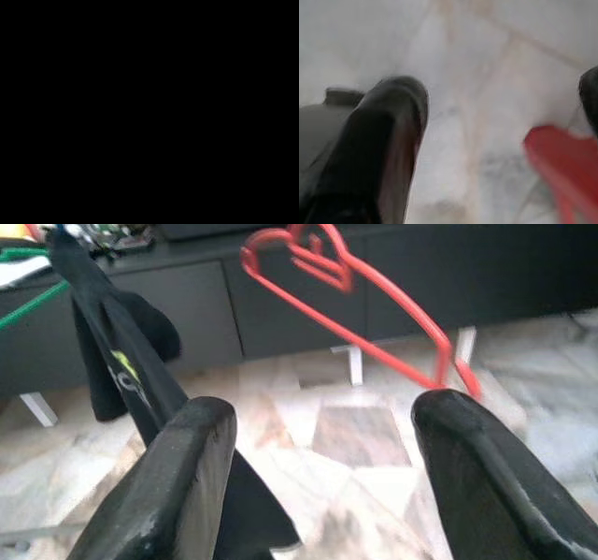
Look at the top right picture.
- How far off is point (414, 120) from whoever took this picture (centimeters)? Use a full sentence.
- Measured from the camera, point (414, 120) is 8.9 cm away.
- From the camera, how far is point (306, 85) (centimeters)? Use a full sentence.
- The estimated depth of point (306, 85) from the camera is 63.3 cm.
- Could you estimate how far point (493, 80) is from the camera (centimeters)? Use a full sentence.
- Point (493, 80) is at a depth of 64.2 cm.
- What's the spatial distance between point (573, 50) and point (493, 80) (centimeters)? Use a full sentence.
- The straight-line distance between point (573, 50) and point (493, 80) is 15.0 cm.
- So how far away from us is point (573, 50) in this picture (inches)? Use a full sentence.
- The distance between the lens and point (573, 50) is 25.0 in.
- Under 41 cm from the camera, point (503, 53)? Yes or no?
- no
